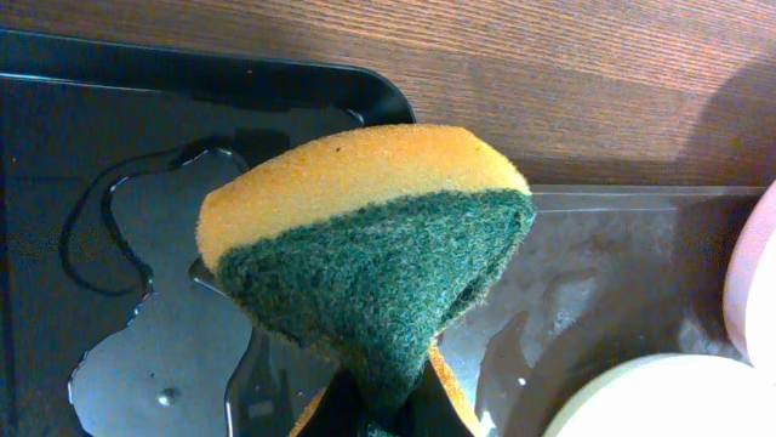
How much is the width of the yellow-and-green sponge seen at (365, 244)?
approximately 4.8 centimetres
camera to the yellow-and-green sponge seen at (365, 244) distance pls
approximately 6.7 centimetres
